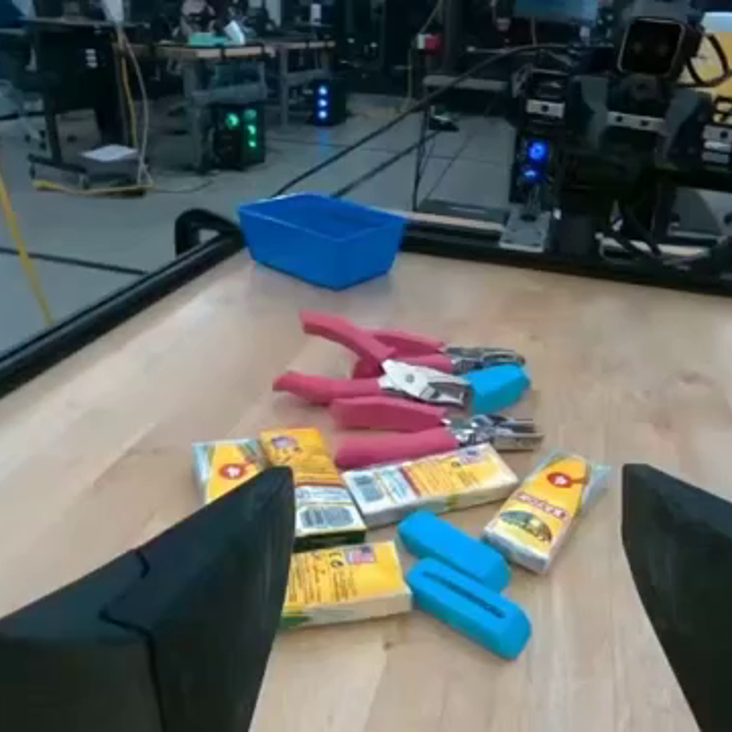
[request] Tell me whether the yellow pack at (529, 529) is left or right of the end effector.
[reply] right
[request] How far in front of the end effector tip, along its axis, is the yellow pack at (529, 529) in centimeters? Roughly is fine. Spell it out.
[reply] eighteen centimetres
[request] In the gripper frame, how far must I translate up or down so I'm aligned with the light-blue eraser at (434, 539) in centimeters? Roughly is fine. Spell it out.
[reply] down by thirteen centimetres
